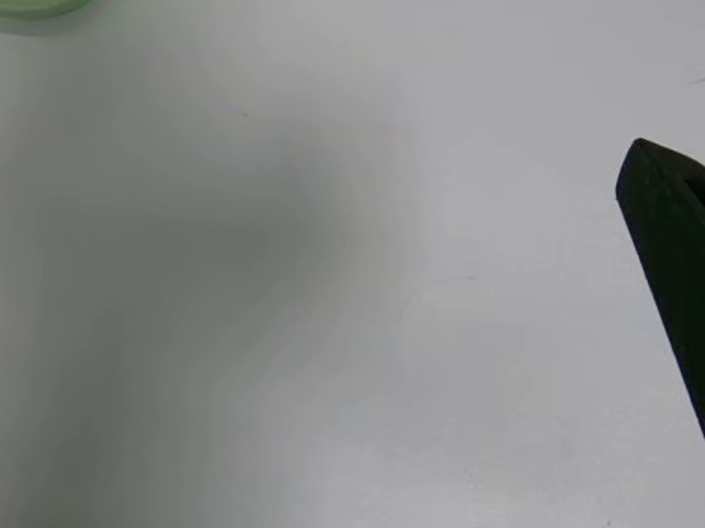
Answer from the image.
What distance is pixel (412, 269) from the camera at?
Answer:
0.281 meters
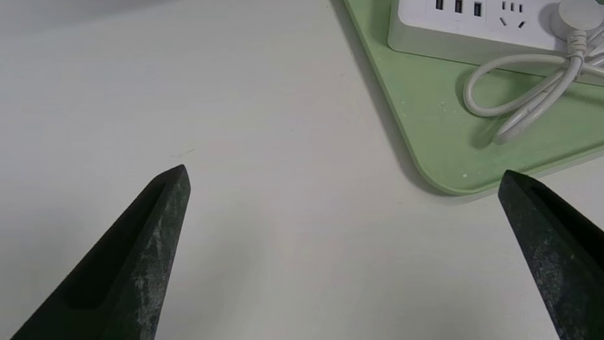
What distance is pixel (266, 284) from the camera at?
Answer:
0.265 meters
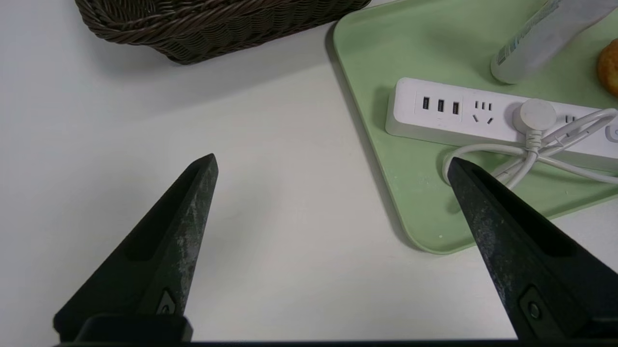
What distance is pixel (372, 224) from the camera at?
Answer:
0.296 meters
